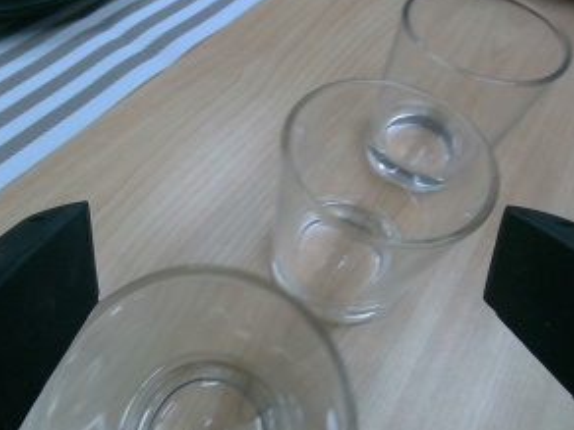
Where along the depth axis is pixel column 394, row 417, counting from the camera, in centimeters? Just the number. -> 18.3
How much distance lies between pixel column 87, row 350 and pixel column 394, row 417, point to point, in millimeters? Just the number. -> 133
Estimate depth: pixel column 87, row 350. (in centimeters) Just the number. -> 17.9
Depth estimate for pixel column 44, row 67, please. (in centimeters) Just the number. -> 26.3
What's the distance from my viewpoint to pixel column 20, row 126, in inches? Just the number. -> 9.3
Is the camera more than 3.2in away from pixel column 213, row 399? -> Yes
